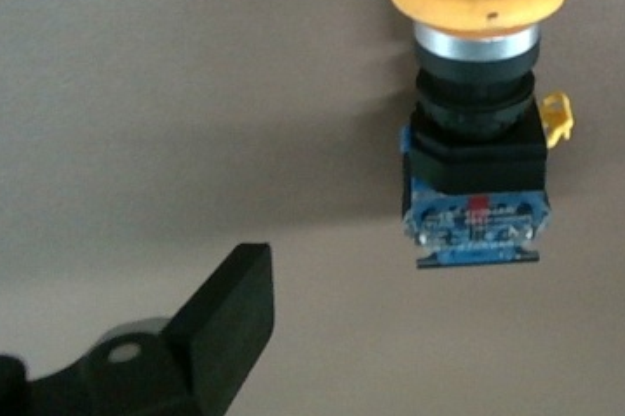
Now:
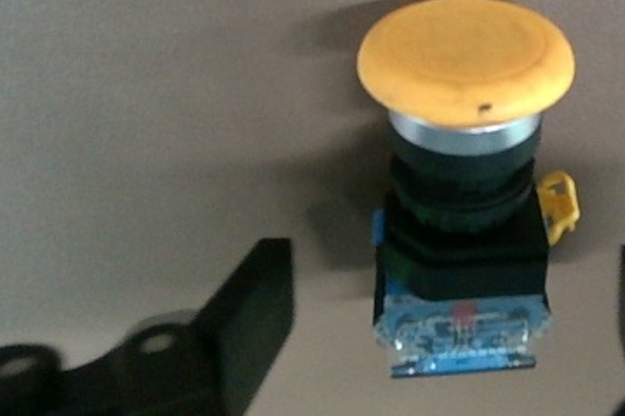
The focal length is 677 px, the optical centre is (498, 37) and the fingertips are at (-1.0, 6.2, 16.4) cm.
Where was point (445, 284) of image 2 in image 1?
[462, 180]
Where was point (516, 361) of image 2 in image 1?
[522, 254]
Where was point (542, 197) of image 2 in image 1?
[541, 110]
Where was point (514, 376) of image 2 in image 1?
[521, 268]
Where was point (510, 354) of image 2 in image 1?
[517, 247]
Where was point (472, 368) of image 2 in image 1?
[485, 260]
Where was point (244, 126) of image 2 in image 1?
[292, 60]
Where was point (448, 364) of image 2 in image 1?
[465, 256]
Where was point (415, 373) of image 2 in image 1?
[437, 264]
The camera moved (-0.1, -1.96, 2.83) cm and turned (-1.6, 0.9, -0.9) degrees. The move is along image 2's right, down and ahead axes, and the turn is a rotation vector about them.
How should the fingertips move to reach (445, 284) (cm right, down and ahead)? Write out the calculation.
In image 1: (462, 180)
Lens distortion: small
Corrected for the turn = (462, 180) rotated by (1.6, -0.9, 0.9) degrees = (449, 160)
Parallax in y = 160 − 284 = -124 px
Pixels from centre = 160 − 37 = 123 px
Depth = (focal length × move down − pixels from centre × move ahead) / parallax = (677 × (-1.96) − 123 × 2.83) / (-124) = (-1326.92 − 348.09) / (-124) = -1675.01 / (-124) = 13.5 cm
Right of the camera = (x − centre x) × depth / focal length = (445 − 498) × 13.5 / 677 = -1.1 cm
Down from the camera = (y − centre y) × depth / focal length = (284 − 37) × 13.5 / 677 = 4.9 cm
From the fingertips = (right, down, depth) − fingertips = (-1.1, 4.9, 13.5) − (-1.0, 6.2, 16.4) = (-0.1, -1.3, -2.9) cm
Would closing now pinch that exact spot? maybe
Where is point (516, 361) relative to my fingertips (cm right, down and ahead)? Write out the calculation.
In image 1: (522, 254)
Lens distortion: small
Corrected for the turn = (522, 254) rotated by (1.6, -0.9, 0.9) degrees = (508, 234)
Parallax in y = 234 − 361 = -127 px
Pixels from centre = 234 − 37 = 197 px
Depth = (focal length × move down − pixels from centre × move ahead) / parallax = (677 × (-1.96) − 197 × 2.83) / (-127) = (-1326.92 − 557.51) / (-127) = -1884.43 / (-127) = 14.8 cm
Right of the camera = (x − centre x) × depth / focal length = (516 − 498) × 14.8 / 677 = 0.4 cm
Down from the camera = (y − centre y) × depth / focal length = (361 − 37) × 14.8 / 677 = 7.1 cm
From the fingertips = (right, down, depth) − fingertips = (0.4, 7.1, 14.8) − (-1.0, 6.2, 16.4) = (1.4, 0.9, -1.6) cm
Would closing now pinch that exact spot? yes
